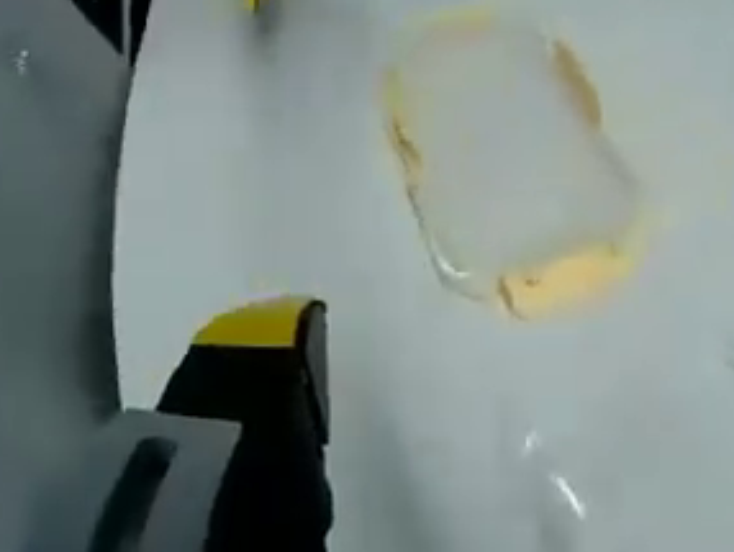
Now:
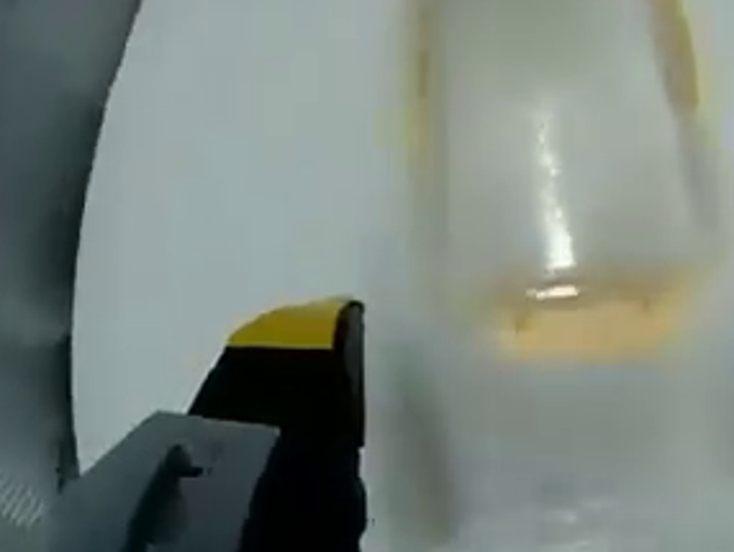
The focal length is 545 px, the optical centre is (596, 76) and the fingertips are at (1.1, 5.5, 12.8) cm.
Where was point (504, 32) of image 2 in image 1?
[452, 108]
